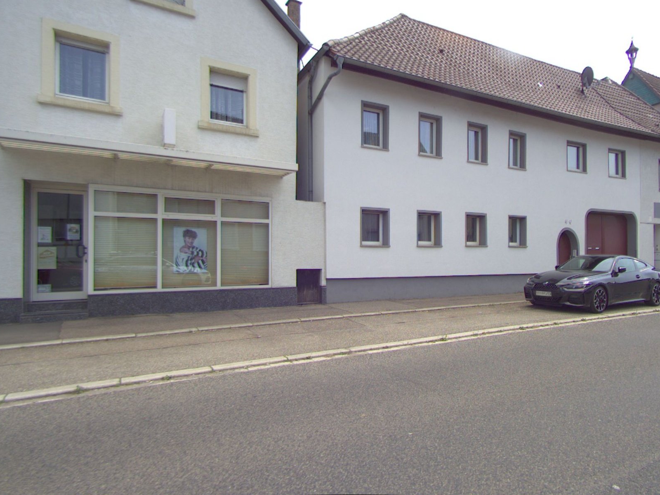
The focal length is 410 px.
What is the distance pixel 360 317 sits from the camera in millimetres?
8679

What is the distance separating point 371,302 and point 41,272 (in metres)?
7.64

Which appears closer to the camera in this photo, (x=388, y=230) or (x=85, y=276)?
(x=85, y=276)

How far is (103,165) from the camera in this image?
27.6 ft

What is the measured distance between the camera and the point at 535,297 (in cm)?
1008

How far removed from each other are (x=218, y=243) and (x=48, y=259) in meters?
3.23

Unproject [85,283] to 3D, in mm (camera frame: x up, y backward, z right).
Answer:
(-669, -8276, -4757)

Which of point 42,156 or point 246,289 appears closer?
point 42,156

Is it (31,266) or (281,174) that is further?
(281,174)

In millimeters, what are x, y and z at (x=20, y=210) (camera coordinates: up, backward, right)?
(666, -8004, -5767)

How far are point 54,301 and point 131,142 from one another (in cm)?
332

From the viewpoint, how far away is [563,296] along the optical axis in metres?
9.68

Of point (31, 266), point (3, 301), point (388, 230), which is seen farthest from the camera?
point (388, 230)

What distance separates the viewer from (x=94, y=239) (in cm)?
846

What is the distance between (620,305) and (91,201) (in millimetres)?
12781

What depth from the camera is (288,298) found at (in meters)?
10.1

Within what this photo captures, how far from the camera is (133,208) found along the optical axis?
878cm

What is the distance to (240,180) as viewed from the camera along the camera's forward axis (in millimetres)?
9650

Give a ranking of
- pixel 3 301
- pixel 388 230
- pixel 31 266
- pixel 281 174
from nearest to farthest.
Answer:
pixel 3 301
pixel 31 266
pixel 281 174
pixel 388 230

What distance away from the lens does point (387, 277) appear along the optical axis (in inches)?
451

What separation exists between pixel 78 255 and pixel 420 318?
710cm

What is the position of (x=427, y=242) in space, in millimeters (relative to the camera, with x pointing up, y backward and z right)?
(145, -12085, 2952)

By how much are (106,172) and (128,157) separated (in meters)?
0.50
